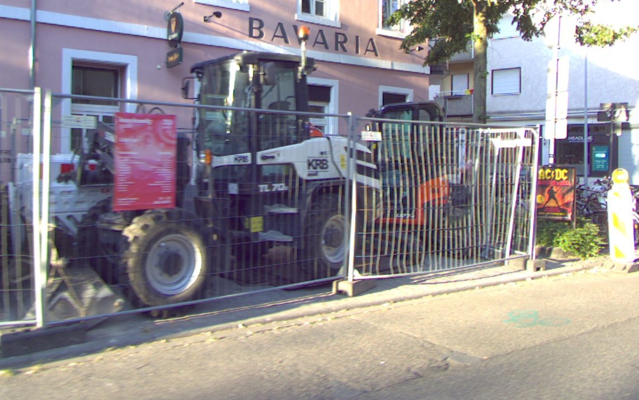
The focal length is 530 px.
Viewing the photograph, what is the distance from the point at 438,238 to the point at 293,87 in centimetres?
409

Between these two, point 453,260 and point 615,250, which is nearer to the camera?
point 453,260

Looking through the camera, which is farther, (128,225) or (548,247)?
(548,247)

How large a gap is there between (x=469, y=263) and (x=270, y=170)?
11.8 ft

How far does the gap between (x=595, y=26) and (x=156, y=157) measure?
33.5 feet

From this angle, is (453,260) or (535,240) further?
(535,240)

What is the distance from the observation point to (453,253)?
886 cm

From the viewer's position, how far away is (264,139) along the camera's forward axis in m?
5.70

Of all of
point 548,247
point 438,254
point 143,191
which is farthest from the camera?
point 548,247

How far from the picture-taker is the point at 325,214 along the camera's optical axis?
20.8ft

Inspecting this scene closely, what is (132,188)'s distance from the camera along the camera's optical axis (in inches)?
179

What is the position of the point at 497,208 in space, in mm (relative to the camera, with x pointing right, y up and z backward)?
(3437, -122, -11058)

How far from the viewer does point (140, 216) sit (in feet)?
15.6

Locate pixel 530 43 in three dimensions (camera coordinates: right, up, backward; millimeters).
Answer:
(11150, 8128, -29785)

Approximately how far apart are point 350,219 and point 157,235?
250cm

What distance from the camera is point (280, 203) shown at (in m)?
6.29

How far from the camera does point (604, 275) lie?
26.2 ft

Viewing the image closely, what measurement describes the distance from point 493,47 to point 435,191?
24554 millimetres

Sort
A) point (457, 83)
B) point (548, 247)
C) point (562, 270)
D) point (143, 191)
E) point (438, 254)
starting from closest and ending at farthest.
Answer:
point (143, 191) < point (562, 270) < point (438, 254) < point (548, 247) < point (457, 83)

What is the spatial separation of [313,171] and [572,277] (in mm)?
3911

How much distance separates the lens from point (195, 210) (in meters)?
5.60

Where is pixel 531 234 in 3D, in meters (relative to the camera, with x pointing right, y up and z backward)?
(3.55, -0.53, -9.72)

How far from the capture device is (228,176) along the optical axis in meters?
5.86
